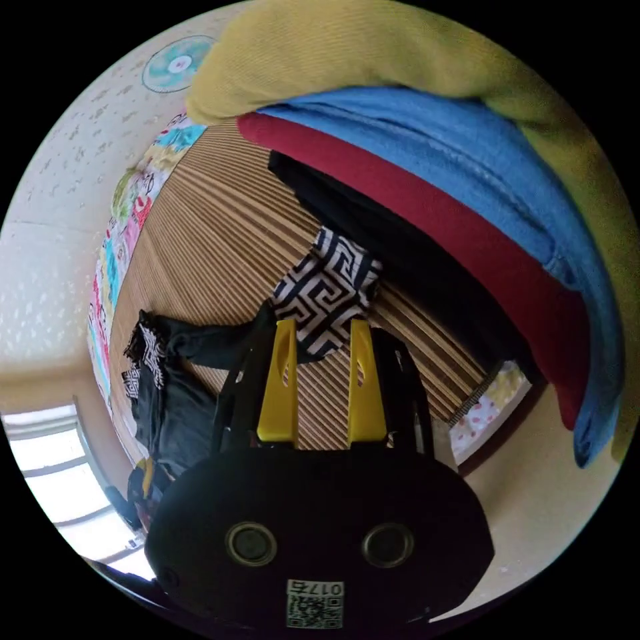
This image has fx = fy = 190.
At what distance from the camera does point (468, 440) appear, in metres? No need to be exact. It's about 0.15 metres away.
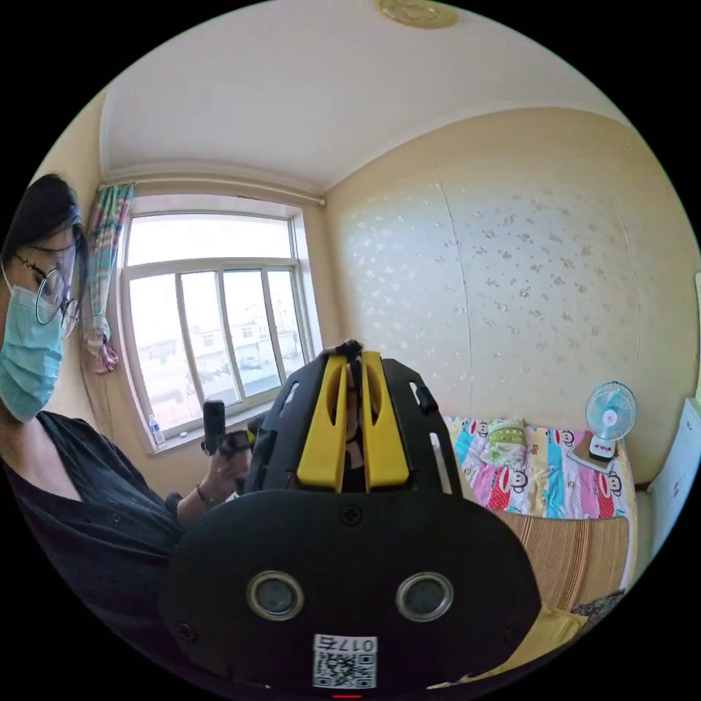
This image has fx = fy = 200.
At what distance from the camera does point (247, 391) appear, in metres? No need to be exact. It's about 1.57 metres away.
